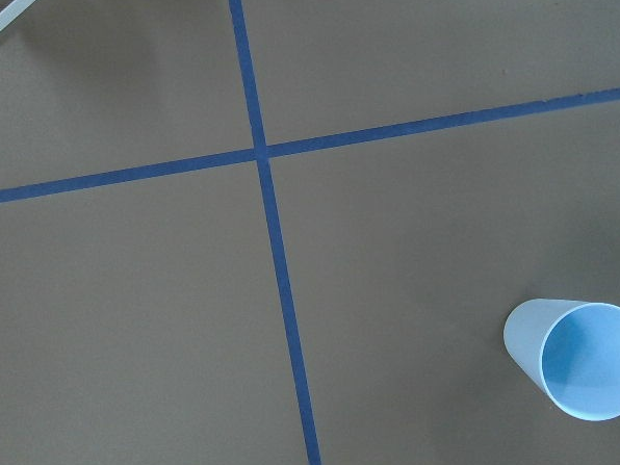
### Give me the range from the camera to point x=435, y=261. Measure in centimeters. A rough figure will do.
The distance between the lens and point x=435, y=261 is 39 centimeters.

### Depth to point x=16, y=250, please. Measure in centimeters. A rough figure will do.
Relative to the camera, point x=16, y=250 sits at a depth of 39 centimeters.

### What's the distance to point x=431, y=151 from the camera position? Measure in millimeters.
Measured from the camera, point x=431, y=151 is 390 millimeters away.

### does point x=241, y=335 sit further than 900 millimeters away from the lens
No.

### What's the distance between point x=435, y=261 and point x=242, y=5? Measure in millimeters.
Between point x=435, y=261 and point x=242, y=5, the distance is 257 millimeters.

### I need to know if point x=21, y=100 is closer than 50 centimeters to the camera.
Yes.

